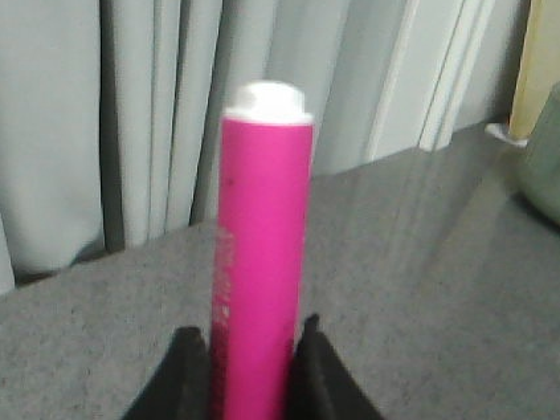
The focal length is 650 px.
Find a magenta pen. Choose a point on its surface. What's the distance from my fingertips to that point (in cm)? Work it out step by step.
Where the fingertips would meet: pixel (249, 377), depth ≈ 11.6 cm
Magenta pen: pixel (268, 126), depth ≈ 9.9 cm
Forward = object depth - fingertip depth = 9.9 - 11.6 = -1.7 cm
Right of the fingertips ≈ 0.3 cm
Down from the fingertips ≈ -4.3 cm
Distance = √(forward² + right² + down²) = √((-1.7)² + 0.3² + (-4.3)²) = 4.6 cm
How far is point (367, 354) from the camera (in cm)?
49.6
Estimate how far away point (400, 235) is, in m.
0.671
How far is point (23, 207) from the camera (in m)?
0.480
